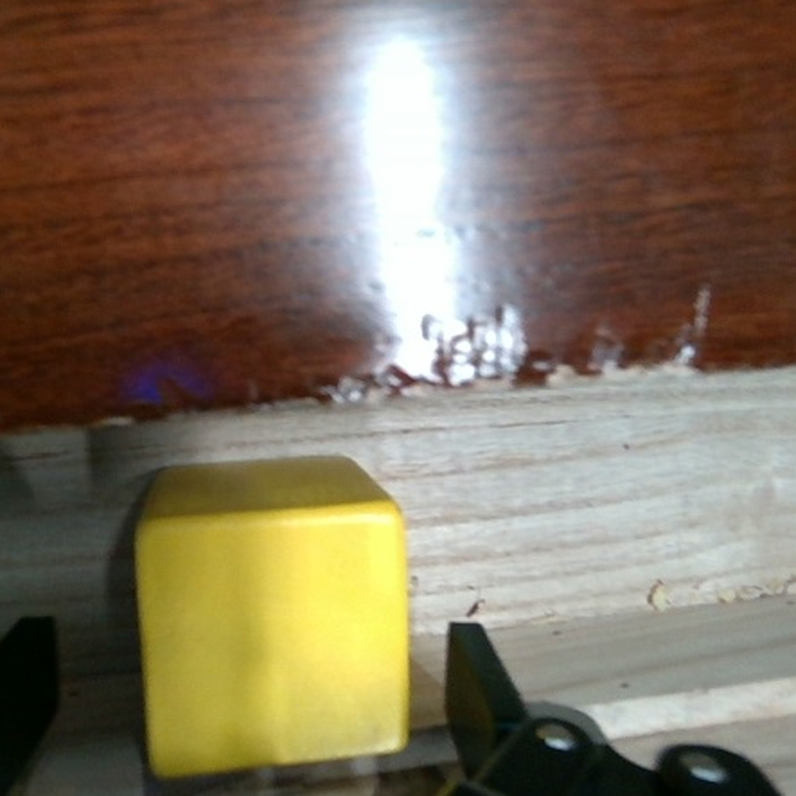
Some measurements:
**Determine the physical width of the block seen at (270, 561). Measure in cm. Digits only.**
5.0

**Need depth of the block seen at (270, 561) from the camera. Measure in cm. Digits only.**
12.8

